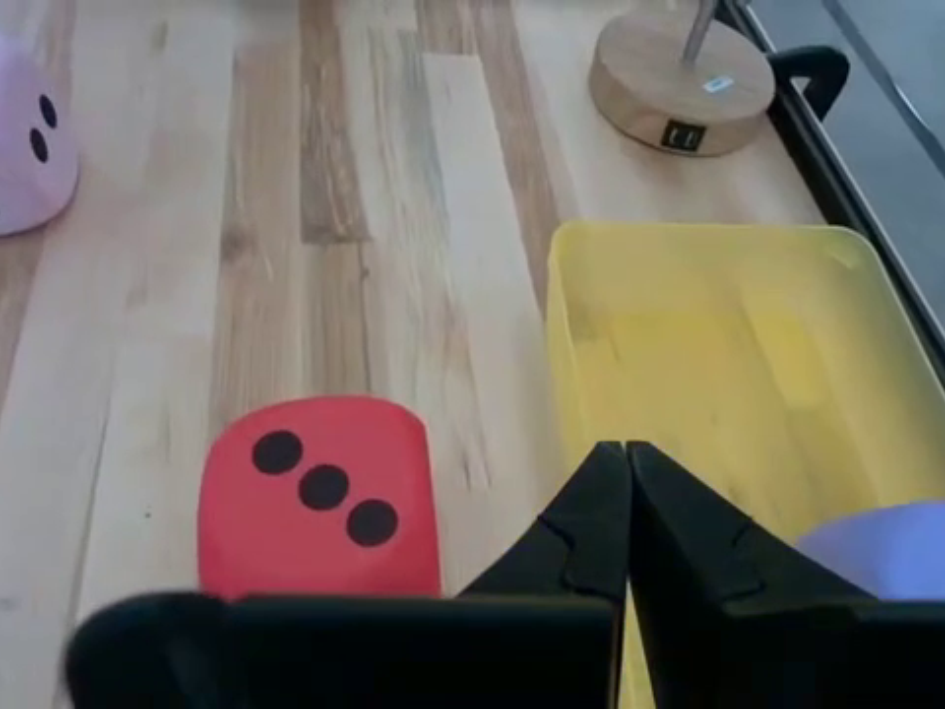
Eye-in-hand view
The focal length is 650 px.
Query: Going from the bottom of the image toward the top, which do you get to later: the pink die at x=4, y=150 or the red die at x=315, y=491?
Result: the pink die
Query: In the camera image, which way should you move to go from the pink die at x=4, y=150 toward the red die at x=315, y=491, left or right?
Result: right
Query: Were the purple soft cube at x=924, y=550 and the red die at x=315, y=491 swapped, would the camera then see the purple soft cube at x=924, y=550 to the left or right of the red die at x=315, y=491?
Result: left
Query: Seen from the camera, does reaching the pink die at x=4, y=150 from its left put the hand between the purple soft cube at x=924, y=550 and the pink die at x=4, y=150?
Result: no
